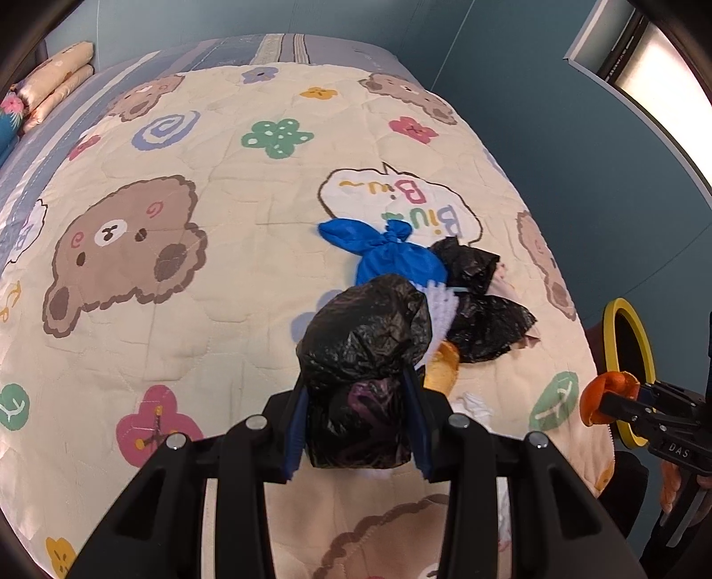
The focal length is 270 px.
Prompt: Between the surface at (461, 456) and the crumpled black plastic bag seen at (365, 348), which is nearer the lens?
Response: the surface at (461, 456)

Prompt: From this vantage point, how far off is the surface at (380, 360)?
Response: 3.7 in

Prompt: Is the surface at (538, 381) more in the foreground than the surface at (403, 180)? Write 1 for yes and 0 for no.
Response: 1

